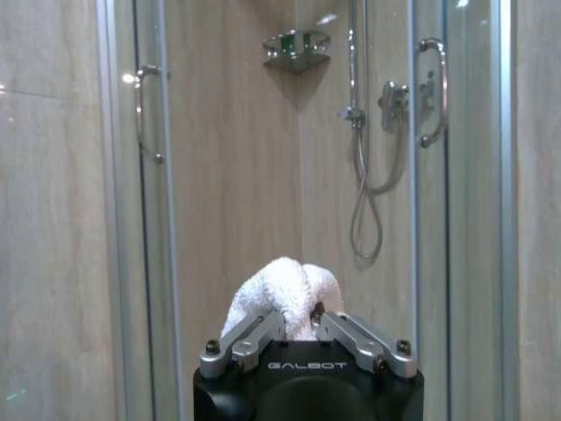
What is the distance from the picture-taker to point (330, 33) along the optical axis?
1290 millimetres

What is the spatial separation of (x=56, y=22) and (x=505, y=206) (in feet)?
4.562

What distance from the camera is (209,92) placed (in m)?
1.170

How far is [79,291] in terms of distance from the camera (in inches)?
35.19

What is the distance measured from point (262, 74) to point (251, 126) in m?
0.203

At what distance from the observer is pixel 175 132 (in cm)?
102.5

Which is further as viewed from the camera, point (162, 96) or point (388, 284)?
point (388, 284)

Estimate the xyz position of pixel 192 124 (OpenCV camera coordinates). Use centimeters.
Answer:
(-36.2, -26.9, 112.3)

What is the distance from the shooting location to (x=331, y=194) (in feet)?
4.292

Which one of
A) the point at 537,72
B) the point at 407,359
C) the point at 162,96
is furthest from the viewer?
the point at 537,72

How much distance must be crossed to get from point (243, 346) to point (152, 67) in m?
0.630

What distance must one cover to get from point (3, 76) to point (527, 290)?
4.986 feet

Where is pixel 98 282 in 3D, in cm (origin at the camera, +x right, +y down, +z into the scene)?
(-60.6, 16.4, 92.4)

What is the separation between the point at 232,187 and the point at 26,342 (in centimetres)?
76.3

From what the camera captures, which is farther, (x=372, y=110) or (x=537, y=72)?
(x=372, y=110)

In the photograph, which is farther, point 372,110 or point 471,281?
point 372,110

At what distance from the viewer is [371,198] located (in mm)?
1158

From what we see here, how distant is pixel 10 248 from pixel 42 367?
27.6 cm

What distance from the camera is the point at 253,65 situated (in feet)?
4.271

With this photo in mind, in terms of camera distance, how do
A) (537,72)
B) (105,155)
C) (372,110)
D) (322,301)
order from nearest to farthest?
(322,301), (537,72), (105,155), (372,110)

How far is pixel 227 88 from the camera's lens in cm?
122.0

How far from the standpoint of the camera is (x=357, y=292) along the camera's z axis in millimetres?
1216

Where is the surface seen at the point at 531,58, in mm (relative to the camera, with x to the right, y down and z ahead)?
(657, -314, 757)
